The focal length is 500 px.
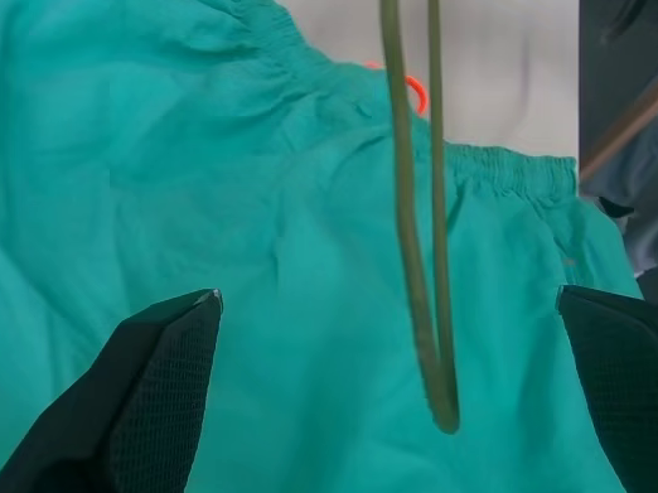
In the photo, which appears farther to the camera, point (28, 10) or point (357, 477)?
point (28, 10)

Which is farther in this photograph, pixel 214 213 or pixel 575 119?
pixel 575 119

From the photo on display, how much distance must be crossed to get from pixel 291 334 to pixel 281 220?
46mm

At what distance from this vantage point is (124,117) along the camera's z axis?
20.9 centimetres

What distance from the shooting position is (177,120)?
8.58 inches

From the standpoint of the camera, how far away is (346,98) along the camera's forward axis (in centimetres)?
24.3

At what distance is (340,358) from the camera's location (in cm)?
16.6

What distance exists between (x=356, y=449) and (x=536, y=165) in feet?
0.61

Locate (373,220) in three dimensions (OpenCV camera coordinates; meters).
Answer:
(0.019, -0.011, 0.204)

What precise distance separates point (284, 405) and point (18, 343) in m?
0.08

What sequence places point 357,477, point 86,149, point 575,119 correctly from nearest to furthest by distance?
point 357,477 < point 86,149 < point 575,119

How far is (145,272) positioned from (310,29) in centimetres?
19.1

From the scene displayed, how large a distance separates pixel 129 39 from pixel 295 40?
8.3 cm

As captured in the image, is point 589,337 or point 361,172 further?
point 361,172

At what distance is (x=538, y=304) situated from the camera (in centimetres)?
22.8

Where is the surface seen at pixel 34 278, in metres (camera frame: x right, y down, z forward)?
(-0.093, 0.010, 0.160)

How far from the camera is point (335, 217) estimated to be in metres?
0.20

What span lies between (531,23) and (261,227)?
33.6 centimetres

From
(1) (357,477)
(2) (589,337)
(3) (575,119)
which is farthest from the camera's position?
(3) (575,119)

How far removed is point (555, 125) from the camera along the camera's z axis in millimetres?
329

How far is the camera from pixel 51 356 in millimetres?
148

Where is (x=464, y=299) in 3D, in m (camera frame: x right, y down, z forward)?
(0.059, 0.023, 0.214)

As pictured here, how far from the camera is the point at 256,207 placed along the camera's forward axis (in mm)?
191
